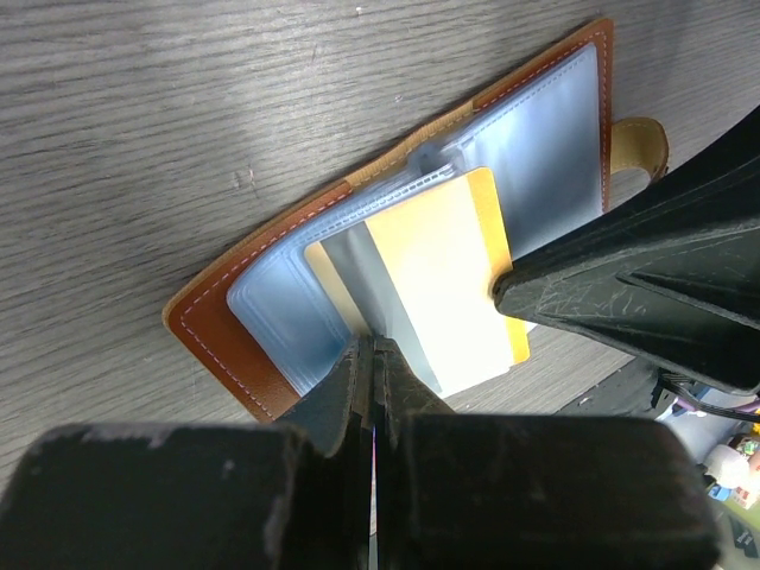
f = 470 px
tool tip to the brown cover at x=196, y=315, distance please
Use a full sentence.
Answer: Measured at the fingertips, my distance to the brown cover is 5.5 cm.
